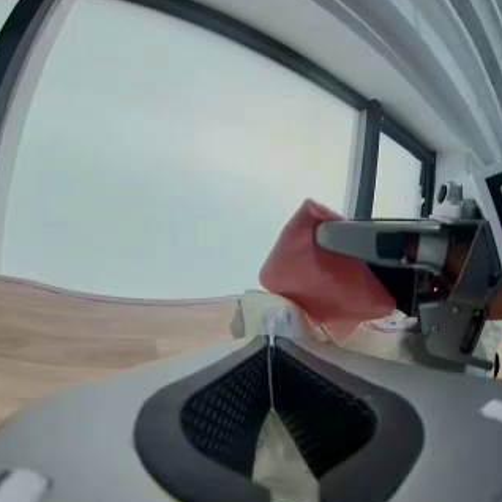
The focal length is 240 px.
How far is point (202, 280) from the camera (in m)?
0.922
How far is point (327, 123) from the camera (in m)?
1.206
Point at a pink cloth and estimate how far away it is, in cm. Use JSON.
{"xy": [330, 286], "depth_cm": 20.8}
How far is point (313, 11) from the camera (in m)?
0.722
